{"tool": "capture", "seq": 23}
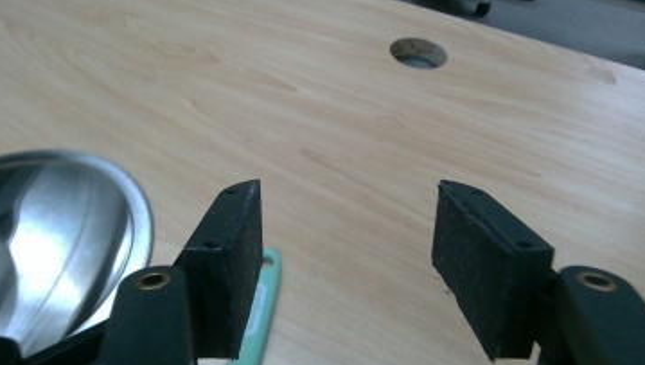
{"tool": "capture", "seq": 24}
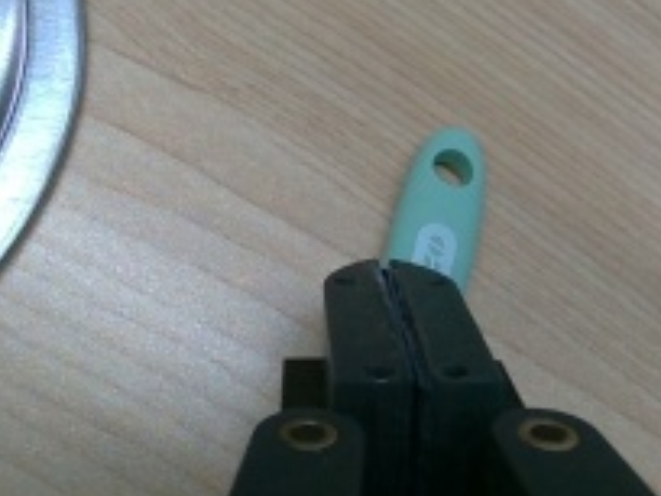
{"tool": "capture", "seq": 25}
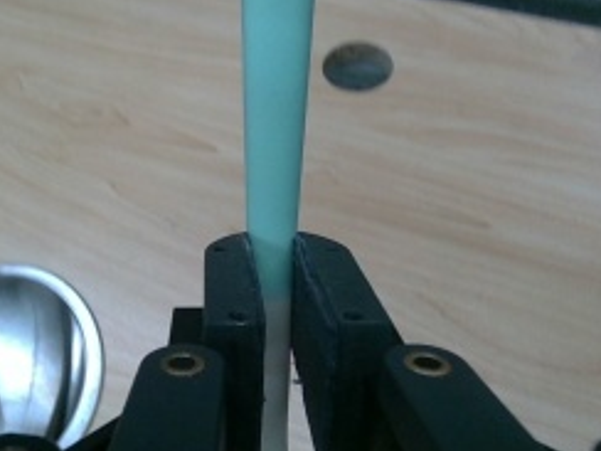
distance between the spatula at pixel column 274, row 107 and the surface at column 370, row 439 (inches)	2
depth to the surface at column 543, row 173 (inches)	14
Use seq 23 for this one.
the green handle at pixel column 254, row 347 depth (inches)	7
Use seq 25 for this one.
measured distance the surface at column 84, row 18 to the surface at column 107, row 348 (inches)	11
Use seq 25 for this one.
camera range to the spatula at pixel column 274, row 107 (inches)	3
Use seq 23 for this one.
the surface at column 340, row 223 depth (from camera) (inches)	8
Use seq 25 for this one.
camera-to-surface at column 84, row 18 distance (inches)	17
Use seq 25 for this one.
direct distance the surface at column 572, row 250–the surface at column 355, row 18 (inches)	9
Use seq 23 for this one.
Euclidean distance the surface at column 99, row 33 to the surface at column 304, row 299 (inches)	11
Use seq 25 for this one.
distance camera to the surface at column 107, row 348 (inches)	11
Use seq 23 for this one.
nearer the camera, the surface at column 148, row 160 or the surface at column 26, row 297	surface at column 26, row 297
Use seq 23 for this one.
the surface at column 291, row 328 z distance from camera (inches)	7
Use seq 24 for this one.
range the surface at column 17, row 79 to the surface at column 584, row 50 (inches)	4
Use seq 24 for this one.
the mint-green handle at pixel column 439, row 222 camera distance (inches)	5
